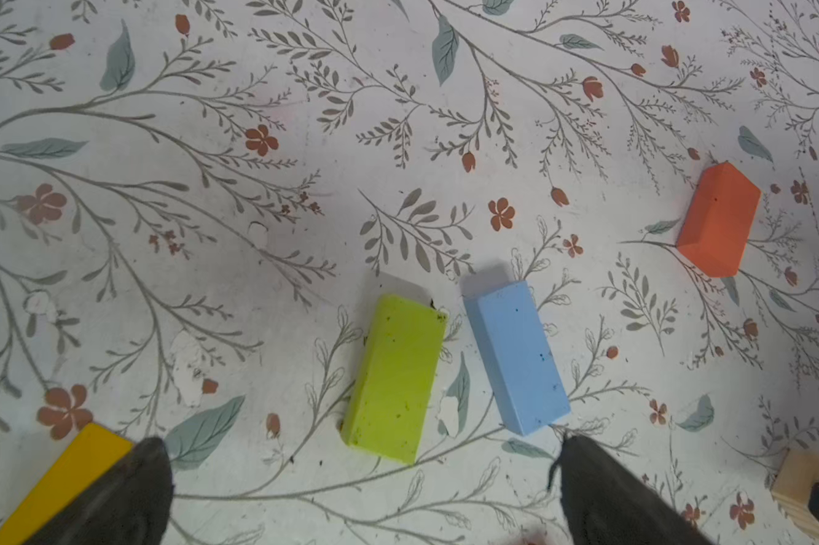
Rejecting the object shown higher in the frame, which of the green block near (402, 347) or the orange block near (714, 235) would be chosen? the green block
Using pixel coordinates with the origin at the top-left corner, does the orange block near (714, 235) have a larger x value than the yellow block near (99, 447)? yes
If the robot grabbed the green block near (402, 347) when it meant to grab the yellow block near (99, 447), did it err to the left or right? right
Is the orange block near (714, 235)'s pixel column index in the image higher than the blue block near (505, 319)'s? yes
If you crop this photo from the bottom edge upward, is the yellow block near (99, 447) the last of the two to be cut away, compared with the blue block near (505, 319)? no
